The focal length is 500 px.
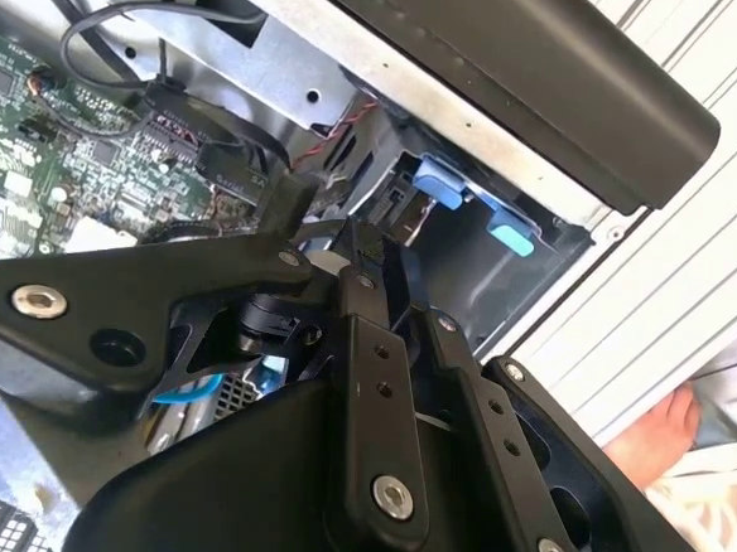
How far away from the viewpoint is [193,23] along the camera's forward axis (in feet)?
0.592

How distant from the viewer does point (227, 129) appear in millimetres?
267

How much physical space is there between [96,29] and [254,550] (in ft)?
0.943

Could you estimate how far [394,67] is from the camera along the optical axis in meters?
0.128

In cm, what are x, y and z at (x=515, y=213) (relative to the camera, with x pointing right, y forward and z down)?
(4.9, 16.7, -2.1)

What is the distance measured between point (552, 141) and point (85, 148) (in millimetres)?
254

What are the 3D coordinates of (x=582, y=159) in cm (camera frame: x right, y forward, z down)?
(6.1, 14.3, -3.3)

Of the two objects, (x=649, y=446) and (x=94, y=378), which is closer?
(x=94, y=378)

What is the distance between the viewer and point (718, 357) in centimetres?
64.2

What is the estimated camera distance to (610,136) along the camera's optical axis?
5.53 inches

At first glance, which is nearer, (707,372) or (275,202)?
(275,202)

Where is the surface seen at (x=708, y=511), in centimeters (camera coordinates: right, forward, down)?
(41.9, 61.5, 29.0)

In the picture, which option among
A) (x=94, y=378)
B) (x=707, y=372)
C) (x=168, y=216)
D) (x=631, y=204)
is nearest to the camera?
(x=94, y=378)

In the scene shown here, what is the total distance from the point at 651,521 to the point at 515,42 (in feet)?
0.363

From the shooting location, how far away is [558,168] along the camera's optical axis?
0.145 meters

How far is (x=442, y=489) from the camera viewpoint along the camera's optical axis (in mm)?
78

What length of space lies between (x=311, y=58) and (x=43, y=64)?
164 millimetres

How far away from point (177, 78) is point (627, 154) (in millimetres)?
229

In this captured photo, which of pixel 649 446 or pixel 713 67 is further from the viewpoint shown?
pixel 649 446

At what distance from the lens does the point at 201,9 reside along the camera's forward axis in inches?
6.89

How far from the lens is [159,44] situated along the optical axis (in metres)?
0.248

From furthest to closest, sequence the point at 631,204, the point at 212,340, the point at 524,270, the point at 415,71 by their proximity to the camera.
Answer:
1. the point at 524,270
2. the point at 631,204
3. the point at 415,71
4. the point at 212,340

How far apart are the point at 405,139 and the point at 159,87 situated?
0.164 metres
